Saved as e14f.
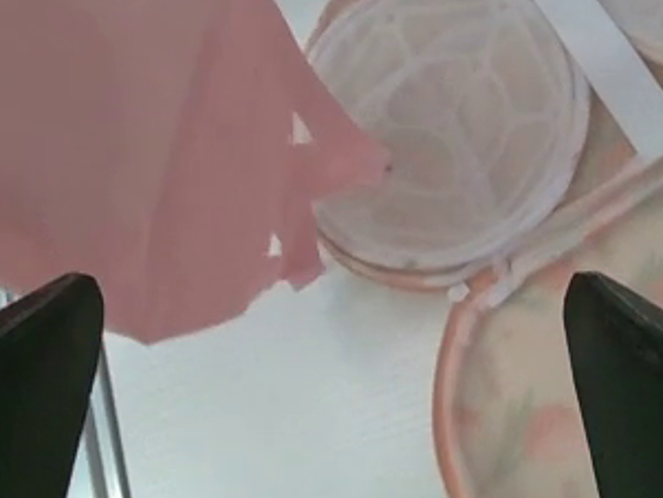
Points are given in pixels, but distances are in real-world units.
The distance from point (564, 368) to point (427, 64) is 6.3 inches.
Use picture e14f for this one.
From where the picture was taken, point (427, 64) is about 16.6 inches away.
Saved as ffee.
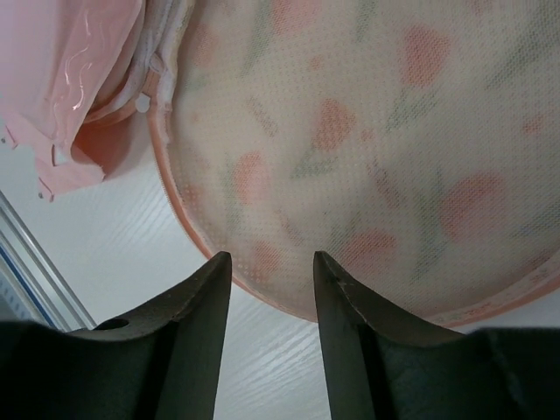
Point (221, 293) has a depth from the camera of 4.6 inches.
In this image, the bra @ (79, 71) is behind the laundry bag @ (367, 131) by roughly 0.9 inches.
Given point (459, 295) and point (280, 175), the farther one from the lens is point (280, 175).
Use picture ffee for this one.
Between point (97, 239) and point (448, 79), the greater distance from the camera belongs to point (97, 239).
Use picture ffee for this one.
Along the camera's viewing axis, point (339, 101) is 5.6 inches out.
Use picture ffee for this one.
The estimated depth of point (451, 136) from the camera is 5.0 inches.
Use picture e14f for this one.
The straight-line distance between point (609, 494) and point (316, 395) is 12.3 inches.
